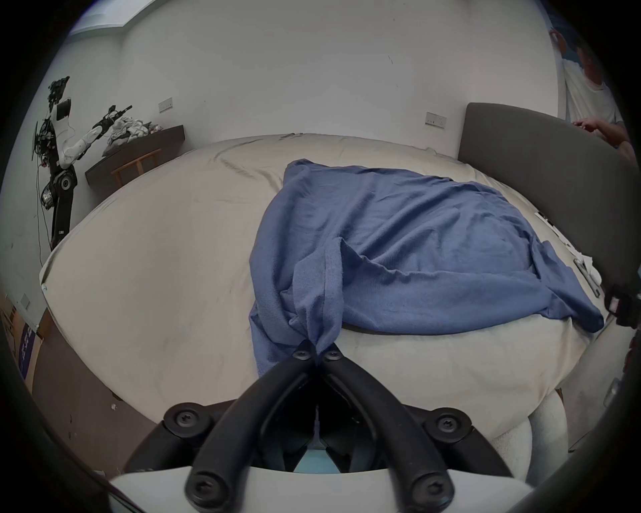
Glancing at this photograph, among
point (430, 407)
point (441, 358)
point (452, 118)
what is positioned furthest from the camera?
point (452, 118)

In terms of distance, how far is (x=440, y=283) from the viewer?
0.161 meters

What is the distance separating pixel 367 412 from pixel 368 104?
58.70 inches

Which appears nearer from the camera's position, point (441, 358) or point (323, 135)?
point (441, 358)

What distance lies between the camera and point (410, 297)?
0.505ft

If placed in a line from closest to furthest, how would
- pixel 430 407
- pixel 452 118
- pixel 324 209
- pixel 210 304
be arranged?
1. pixel 430 407
2. pixel 210 304
3. pixel 324 209
4. pixel 452 118

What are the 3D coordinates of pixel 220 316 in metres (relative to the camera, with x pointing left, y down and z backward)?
(0.085, 0.050, -0.141)

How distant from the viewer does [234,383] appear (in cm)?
10.4

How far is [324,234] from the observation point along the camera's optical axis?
21.2cm

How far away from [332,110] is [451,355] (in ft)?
4.717

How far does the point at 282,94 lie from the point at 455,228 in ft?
4.561

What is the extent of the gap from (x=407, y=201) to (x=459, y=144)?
148.9 cm

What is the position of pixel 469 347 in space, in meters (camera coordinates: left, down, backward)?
(-0.130, 0.079, -0.121)

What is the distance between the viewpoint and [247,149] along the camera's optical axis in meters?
0.735

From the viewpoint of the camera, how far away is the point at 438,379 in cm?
10.8

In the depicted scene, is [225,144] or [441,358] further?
[225,144]

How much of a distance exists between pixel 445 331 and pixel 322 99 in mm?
1436

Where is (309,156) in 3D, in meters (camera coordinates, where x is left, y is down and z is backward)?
(0.038, -0.326, -0.560)

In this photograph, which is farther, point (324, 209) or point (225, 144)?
point (225, 144)

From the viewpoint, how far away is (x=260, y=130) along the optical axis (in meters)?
1.152

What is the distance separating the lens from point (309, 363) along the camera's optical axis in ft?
0.257

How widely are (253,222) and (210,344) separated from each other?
6.73 inches

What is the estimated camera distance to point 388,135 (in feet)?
3.732
